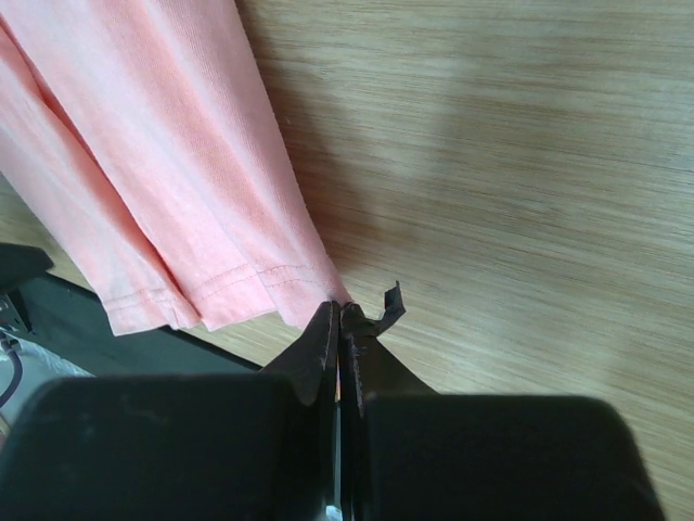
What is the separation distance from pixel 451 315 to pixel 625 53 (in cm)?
9.8

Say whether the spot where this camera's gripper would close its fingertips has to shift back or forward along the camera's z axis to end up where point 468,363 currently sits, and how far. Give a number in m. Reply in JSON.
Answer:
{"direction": "forward", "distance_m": 0.023}

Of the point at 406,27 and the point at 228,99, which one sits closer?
the point at 406,27

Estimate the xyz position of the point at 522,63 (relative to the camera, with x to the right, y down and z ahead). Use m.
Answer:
(0.045, -0.051, 0.110)

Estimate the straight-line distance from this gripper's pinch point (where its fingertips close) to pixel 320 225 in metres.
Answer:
0.039

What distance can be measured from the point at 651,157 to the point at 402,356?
0.118 m

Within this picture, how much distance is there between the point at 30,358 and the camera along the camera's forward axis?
43.7 cm

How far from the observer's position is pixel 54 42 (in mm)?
182

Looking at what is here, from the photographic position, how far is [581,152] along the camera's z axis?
0.115m

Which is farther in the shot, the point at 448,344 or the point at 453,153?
the point at 448,344

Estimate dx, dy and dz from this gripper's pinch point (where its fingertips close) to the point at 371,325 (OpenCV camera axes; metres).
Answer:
(0.009, 0.001, -0.026)

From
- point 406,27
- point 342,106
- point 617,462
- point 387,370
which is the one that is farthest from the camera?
point 342,106

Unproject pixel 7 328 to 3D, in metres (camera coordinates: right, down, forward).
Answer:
(-0.336, 0.067, 0.414)

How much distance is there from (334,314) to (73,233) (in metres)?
0.211

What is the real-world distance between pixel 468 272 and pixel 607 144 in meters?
0.059

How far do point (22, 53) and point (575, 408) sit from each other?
26.3 cm

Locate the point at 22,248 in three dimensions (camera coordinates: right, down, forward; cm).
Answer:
(-19.5, -0.7, 25.1)

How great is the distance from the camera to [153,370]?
0.309m

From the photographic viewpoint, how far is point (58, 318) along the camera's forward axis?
0.349 m

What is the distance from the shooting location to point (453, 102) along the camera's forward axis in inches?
4.86

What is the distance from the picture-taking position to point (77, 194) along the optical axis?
0.233 metres

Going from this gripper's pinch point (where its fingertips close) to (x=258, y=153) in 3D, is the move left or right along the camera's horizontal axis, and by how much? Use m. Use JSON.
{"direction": "left", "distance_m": 0.028}

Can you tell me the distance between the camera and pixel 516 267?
0.141 meters

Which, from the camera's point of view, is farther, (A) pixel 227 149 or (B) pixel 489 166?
(A) pixel 227 149

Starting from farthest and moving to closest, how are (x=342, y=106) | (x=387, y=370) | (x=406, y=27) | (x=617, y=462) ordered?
(x=342, y=106) → (x=406, y=27) → (x=387, y=370) → (x=617, y=462)

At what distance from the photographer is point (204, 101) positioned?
151 millimetres

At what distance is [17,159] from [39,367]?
0.954ft
